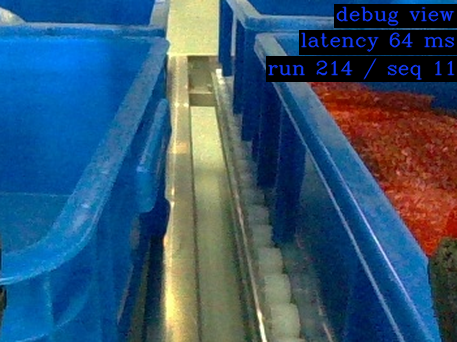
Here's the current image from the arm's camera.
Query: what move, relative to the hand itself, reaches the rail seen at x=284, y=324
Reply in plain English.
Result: To bring the fingertips to the rail seen at x=284, y=324, the gripper must move 7.5 cm to the right, 26.0 cm down and 19.3 cm forward.
